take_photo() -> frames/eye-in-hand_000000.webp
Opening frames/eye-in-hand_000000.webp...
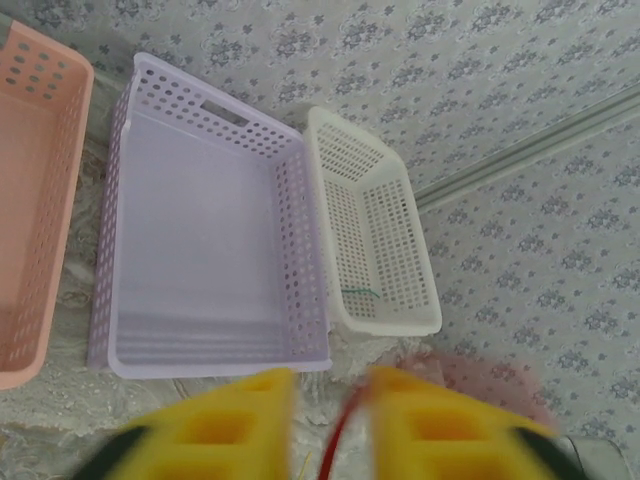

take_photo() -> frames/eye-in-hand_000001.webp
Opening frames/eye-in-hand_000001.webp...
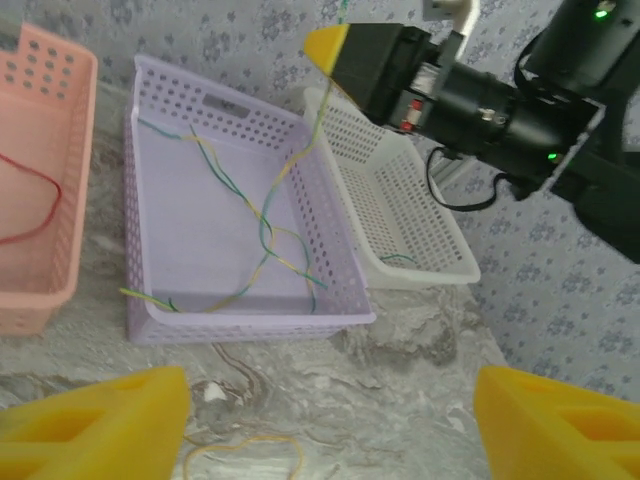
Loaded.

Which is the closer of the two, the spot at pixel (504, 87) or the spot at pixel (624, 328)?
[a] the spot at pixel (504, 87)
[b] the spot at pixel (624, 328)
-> [a] the spot at pixel (504, 87)
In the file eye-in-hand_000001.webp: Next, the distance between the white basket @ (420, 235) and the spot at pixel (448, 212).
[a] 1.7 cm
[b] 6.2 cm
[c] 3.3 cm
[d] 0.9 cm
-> [b] 6.2 cm
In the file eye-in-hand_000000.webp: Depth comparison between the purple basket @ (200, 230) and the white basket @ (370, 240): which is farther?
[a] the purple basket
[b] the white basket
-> [b] the white basket
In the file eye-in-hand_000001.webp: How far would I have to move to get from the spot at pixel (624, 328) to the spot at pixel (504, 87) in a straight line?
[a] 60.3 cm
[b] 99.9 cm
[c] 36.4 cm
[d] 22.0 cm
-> [a] 60.3 cm
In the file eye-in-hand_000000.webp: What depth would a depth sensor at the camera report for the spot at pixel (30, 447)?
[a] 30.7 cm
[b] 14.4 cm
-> [a] 30.7 cm
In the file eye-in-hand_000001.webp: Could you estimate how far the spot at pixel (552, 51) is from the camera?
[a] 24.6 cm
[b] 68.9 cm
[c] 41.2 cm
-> [a] 24.6 cm
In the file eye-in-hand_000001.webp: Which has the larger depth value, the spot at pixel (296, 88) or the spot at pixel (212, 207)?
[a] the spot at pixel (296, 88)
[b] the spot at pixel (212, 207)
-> [a] the spot at pixel (296, 88)
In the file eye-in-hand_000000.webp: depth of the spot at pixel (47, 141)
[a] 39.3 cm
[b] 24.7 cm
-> [a] 39.3 cm
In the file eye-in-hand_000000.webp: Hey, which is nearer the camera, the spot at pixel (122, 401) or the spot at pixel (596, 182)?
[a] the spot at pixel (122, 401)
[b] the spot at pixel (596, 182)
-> [a] the spot at pixel (122, 401)
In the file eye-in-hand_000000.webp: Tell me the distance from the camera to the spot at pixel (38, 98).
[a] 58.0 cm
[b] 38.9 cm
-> [b] 38.9 cm
